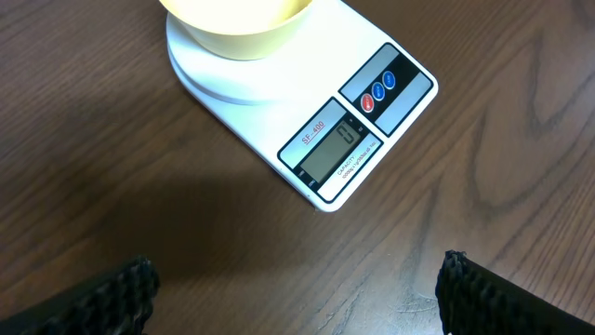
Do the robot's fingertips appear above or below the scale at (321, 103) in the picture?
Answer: below
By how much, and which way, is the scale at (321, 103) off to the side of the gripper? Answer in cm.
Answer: 1.7 cm right
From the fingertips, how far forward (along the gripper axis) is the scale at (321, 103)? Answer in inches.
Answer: 6.5 in
